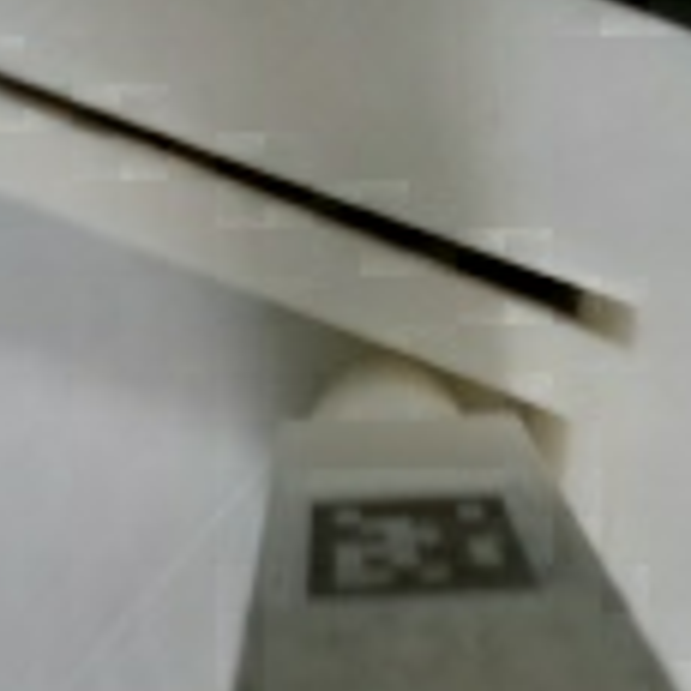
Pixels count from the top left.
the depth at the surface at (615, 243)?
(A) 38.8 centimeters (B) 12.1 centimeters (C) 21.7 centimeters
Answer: (B)
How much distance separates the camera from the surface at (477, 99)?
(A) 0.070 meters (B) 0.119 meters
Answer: (B)
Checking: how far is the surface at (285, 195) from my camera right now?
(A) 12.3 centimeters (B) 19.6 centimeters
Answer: (A)
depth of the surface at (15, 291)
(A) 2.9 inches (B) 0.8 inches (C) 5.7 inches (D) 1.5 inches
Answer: (C)
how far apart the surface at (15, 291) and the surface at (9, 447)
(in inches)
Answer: 0.5 inches
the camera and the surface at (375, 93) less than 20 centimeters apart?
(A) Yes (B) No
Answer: (A)
